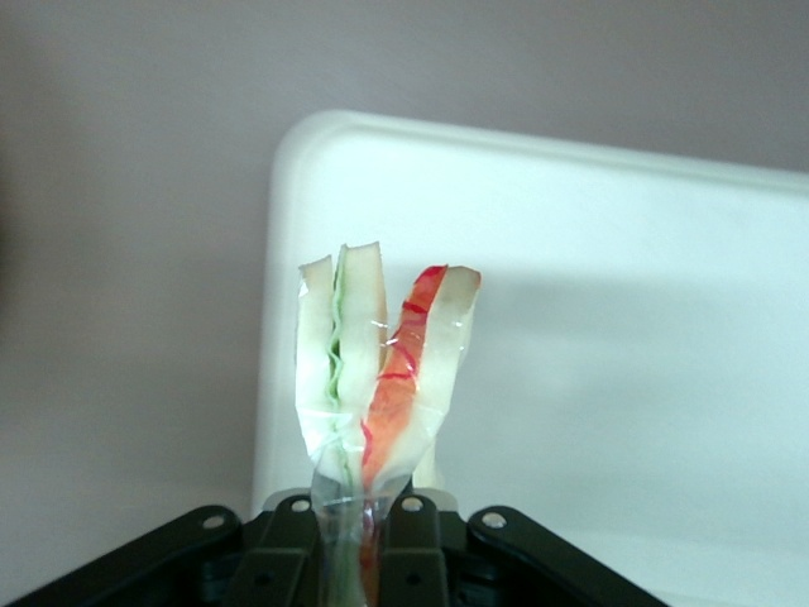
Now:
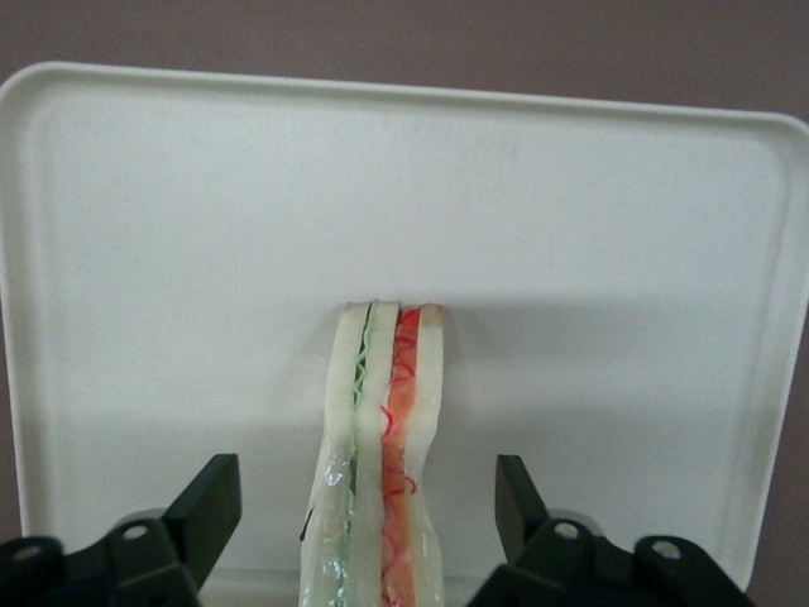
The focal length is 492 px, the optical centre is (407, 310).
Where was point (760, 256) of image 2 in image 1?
out of view
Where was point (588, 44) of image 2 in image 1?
out of view
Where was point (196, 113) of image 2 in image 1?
[464, 167]
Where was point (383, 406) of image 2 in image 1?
moved
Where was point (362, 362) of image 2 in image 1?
moved
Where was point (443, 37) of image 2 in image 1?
[699, 117]
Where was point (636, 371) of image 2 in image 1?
out of view
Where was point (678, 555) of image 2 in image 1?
on the gripper
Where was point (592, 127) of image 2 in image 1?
out of view
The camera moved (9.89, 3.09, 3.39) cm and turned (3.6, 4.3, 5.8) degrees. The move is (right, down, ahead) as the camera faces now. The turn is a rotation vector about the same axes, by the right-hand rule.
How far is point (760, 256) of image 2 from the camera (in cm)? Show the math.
In image 1: out of view, so can't triangulate
Depth ≈ 24.1 cm
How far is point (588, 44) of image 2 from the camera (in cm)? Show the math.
In image 1: out of view, so can't triangulate
Depth ≈ 22.2 cm
